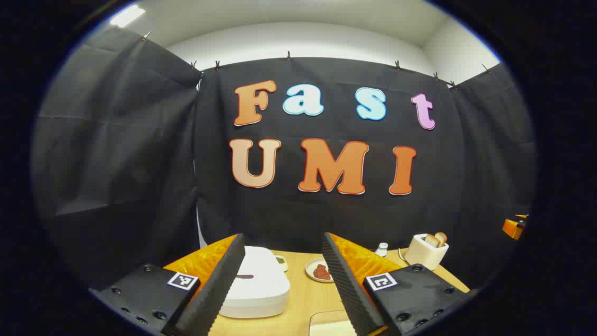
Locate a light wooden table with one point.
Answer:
(293,314)

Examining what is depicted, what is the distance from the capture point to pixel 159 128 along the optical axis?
0.649 m

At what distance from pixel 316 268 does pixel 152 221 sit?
83.3 centimetres

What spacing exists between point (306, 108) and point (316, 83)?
20.1 centimetres

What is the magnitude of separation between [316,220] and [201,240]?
2.702 ft

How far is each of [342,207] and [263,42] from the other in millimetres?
1406

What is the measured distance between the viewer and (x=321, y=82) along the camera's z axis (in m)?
0.864

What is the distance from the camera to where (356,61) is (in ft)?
2.739

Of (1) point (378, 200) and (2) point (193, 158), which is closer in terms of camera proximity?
(1) point (378, 200)

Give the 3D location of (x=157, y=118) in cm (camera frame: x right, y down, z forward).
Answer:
(-73.2, -30.2, 62.5)

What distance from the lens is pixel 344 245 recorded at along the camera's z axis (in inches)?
4.53

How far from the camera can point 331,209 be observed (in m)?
0.860

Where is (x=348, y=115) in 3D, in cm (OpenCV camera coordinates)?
(27.1, -31.9, 84.8)

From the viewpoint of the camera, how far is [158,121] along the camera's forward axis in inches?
24.93

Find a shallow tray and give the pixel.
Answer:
(328, 331)

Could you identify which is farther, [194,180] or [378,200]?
[194,180]

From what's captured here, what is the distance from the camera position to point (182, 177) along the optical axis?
840 millimetres

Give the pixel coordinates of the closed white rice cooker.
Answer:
(256, 282)

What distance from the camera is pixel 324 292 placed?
416mm
